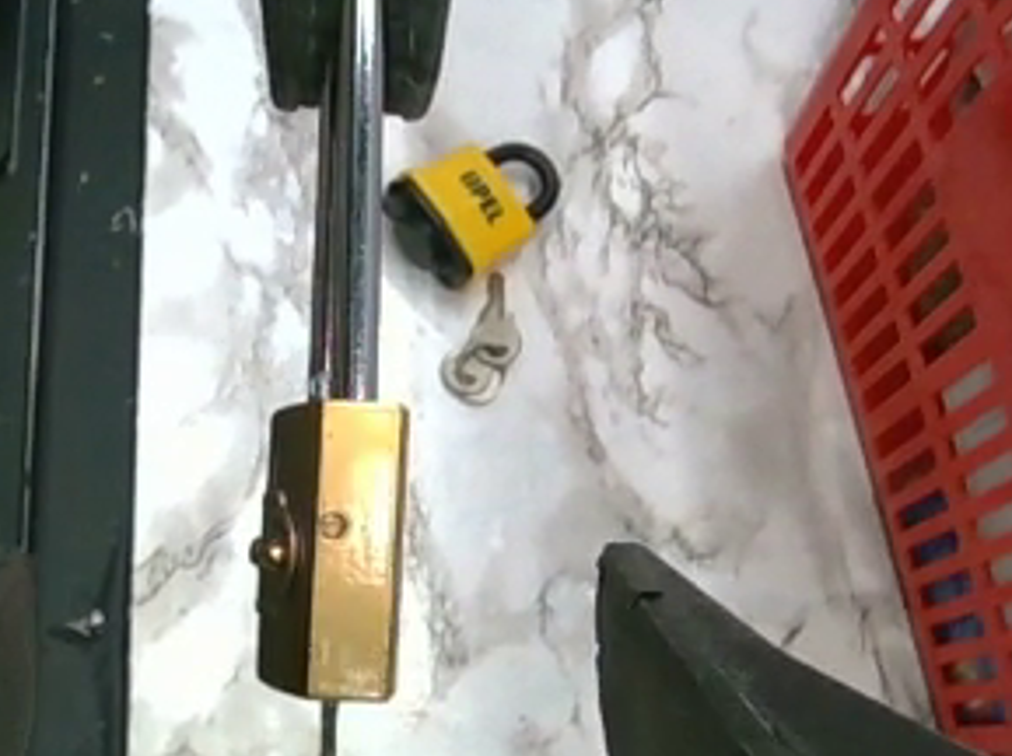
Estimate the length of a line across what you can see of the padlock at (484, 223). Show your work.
True span ≈ 4.5 cm
Opposite edges: (450, 155), (504, 262)
Span in pixels = √((504 − 450)² + (262 − 155)²) = 120 px
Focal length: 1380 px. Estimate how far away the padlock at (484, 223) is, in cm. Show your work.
Depth = focal length × true span / span in pixels = 1380 × 4.5 / 120 = 51.8 cm
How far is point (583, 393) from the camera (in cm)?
52.9
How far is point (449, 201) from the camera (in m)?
0.51
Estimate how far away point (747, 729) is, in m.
0.09
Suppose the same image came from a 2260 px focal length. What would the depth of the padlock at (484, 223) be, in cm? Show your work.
Depth = focal length × true span / span in pixels = 2260 × 4.5 / 120 = 84.8 cm
